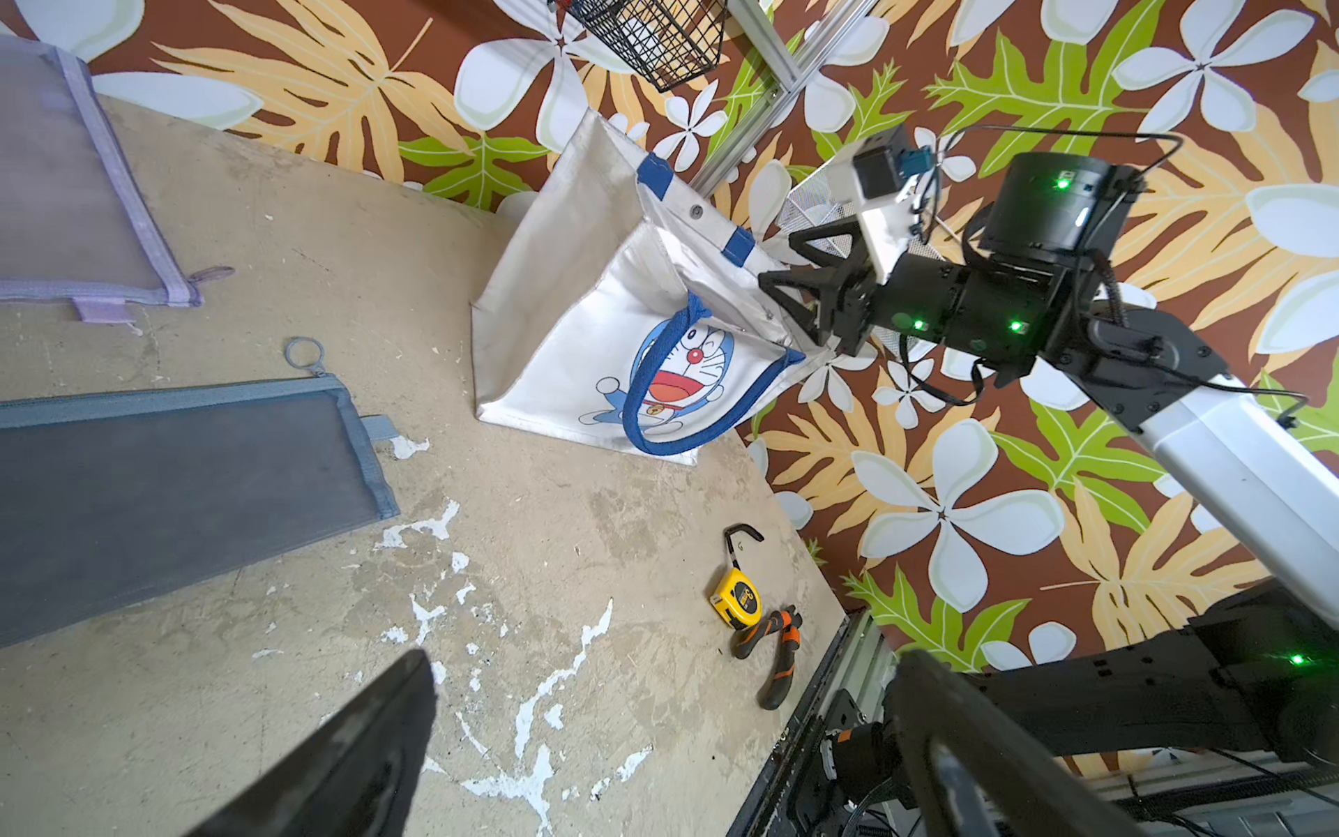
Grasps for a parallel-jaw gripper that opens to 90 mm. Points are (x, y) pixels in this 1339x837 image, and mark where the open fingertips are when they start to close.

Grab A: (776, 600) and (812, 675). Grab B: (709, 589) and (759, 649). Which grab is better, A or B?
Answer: B

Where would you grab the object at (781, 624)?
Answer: [[718, 571], [762, 642]]

